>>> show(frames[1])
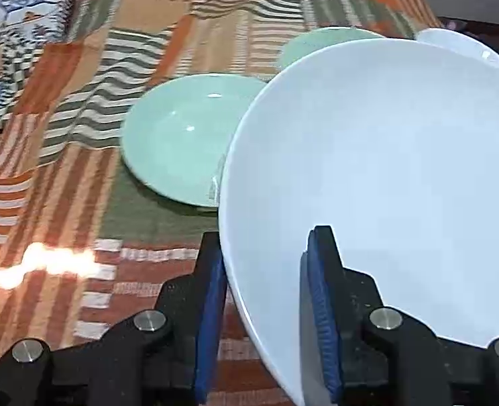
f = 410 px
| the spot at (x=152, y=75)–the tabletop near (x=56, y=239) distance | 238 millimeters |
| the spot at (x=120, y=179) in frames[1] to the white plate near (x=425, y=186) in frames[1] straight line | 271 millimeters |
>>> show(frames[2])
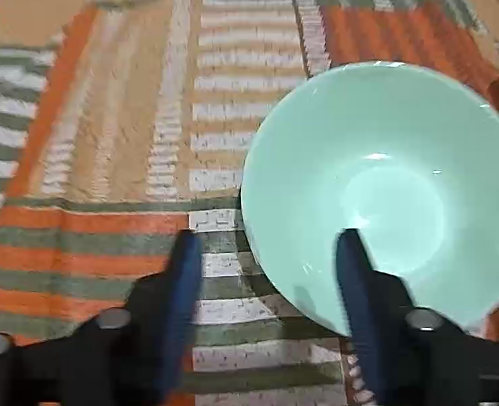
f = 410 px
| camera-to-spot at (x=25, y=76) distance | 270 millimeters |
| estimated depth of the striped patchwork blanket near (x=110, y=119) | 251 millimeters |
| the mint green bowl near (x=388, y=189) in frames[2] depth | 228 millimeters |
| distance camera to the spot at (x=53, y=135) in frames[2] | 243 millimeters |
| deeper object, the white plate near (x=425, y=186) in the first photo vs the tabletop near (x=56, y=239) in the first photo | the tabletop |
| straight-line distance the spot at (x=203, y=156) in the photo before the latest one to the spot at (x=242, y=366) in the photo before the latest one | 199 millimeters |
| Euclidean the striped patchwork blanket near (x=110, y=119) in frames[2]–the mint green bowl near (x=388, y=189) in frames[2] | 177 millimeters |
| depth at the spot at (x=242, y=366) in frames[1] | 258 millimeters |
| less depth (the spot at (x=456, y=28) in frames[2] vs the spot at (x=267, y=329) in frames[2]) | the spot at (x=267, y=329) in frames[2] |
